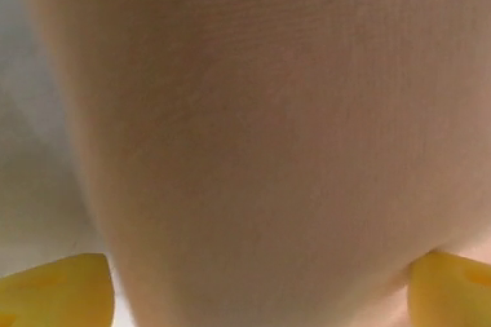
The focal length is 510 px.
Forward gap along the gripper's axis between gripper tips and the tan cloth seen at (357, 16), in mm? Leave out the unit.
5

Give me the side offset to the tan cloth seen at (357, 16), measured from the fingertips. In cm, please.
right by 1.4

